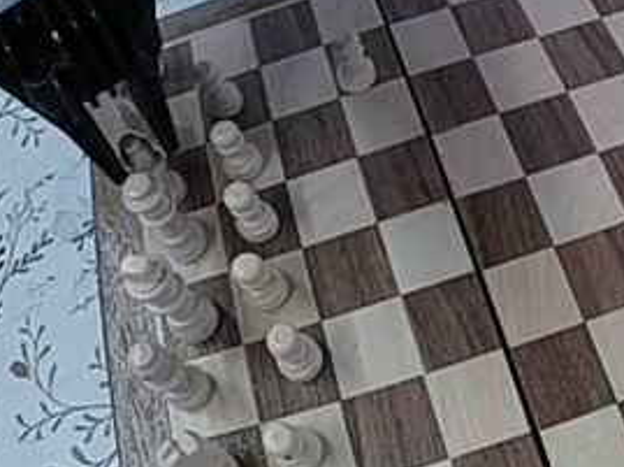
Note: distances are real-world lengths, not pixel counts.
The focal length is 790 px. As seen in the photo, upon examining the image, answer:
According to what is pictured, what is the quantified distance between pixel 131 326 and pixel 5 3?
0.153m

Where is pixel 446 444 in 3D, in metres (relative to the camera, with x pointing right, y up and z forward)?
(0.043, -0.070, 0.252)

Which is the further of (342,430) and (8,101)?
(8,101)

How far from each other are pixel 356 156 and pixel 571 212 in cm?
8.6

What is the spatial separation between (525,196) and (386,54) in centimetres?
9.0

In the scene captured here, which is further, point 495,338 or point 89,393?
point 89,393

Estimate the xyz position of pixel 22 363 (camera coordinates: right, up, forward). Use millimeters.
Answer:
(-128, -59, 333)

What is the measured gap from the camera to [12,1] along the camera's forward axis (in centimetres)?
17.9

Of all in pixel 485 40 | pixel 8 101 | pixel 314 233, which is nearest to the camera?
pixel 314 233

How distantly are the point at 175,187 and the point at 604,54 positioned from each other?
18.3cm

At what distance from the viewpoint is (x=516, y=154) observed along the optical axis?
293 mm

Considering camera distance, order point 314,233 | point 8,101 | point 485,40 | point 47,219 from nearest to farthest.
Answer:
1. point 314,233
2. point 485,40
3. point 47,219
4. point 8,101

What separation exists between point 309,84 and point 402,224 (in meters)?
0.079

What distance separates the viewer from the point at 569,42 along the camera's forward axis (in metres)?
0.309

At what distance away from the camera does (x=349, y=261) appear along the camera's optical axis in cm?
29.0

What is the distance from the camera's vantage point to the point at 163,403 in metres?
0.283

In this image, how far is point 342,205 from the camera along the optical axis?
301mm

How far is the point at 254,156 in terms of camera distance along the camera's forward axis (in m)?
0.312

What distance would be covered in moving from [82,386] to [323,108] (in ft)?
0.508

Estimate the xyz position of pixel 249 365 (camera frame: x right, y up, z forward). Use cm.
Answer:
(-2.3, -4.8, 28.2)

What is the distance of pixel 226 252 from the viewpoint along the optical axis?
305 millimetres

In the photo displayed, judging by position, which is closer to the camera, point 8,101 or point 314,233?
point 314,233

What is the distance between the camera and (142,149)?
0.291m
